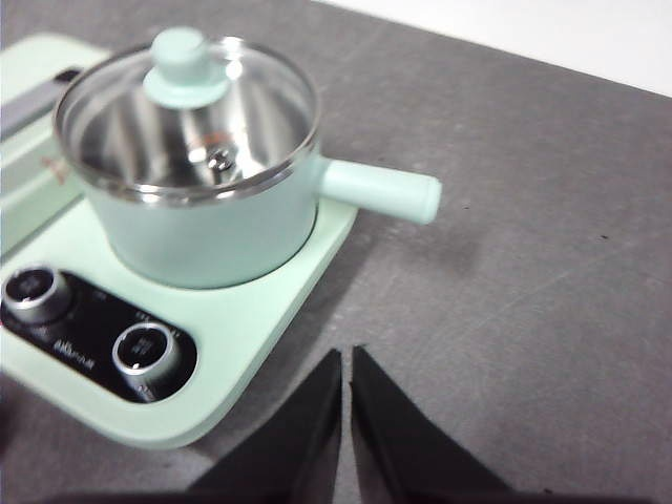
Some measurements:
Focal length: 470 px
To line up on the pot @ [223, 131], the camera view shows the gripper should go up.
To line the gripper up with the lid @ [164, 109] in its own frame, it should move 111 mm to the left and 47 mm up.
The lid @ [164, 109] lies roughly 234 mm from the fingertips.
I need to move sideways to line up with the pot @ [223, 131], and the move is 78 mm to the left.
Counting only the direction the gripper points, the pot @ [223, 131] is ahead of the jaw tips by 207 mm.
